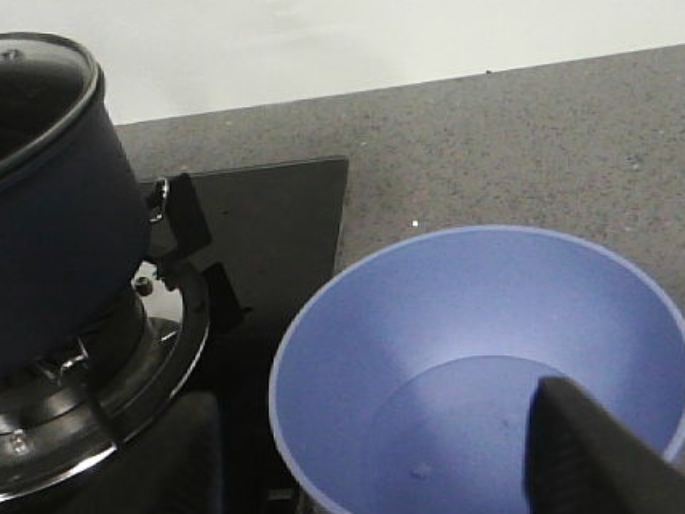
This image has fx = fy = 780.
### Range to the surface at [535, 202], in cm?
The camera is 46.4 centimeters from the surface at [535, 202].

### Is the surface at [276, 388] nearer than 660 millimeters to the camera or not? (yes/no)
Yes.

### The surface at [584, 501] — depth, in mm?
Maybe 91 millimeters.

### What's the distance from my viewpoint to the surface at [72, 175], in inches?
12.5 inches.

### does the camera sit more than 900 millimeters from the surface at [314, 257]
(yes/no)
No.

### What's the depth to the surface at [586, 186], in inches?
I'd say 18.3 inches.

